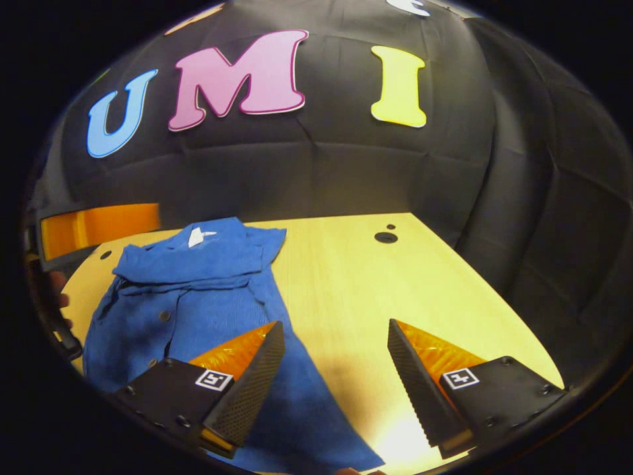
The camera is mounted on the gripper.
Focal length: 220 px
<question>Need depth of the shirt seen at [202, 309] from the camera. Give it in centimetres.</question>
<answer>28.6 centimetres.</answer>
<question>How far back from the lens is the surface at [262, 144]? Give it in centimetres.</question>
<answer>45.2 centimetres.</answer>
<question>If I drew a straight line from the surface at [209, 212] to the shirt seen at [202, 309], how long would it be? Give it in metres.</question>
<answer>0.359 metres.</answer>
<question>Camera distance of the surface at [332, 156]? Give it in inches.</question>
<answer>19.2 inches.</answer>
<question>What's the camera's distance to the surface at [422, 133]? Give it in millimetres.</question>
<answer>458 millimetres.</answer>
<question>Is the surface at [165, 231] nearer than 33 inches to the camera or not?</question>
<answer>Yes.</answer>
